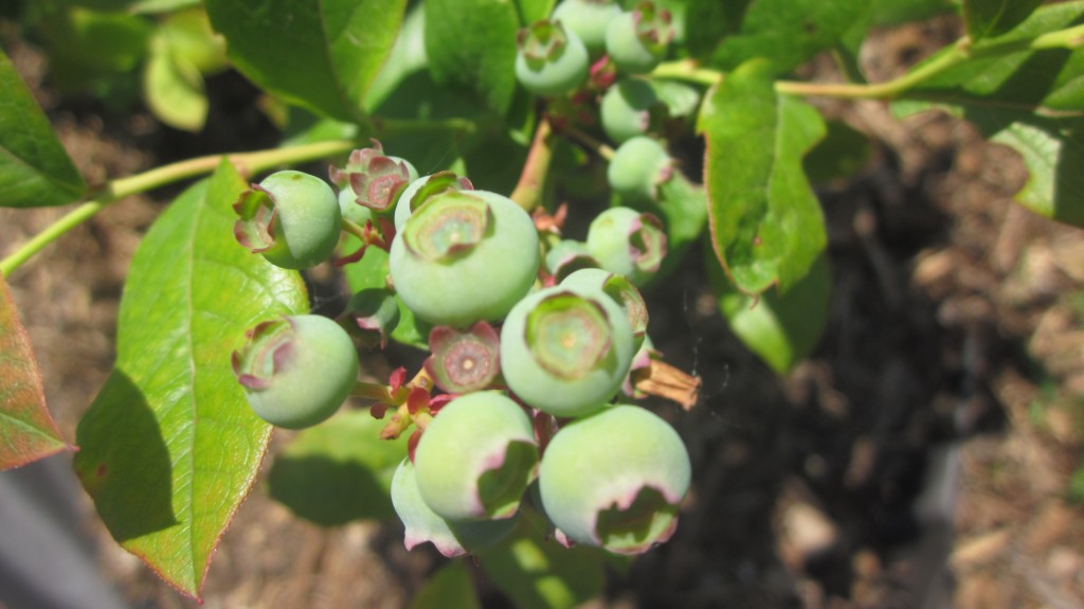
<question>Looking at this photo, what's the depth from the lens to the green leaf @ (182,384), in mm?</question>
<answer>Approx. 98 millimetres.</answer>
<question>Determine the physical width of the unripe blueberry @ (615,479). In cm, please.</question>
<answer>Approx. 1.1 centimetres.</answer>
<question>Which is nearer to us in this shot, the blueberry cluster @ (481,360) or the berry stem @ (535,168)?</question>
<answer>The blueberry cluster.</answer>
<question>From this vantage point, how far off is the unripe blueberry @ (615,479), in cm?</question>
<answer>Approx. 7.6 centimetres.</answer>
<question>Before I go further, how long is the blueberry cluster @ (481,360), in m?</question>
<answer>Approx. 0.039 metres.</answer>
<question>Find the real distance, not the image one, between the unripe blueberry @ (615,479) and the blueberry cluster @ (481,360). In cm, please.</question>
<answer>Approx. 1.4 centimetres.</answer>
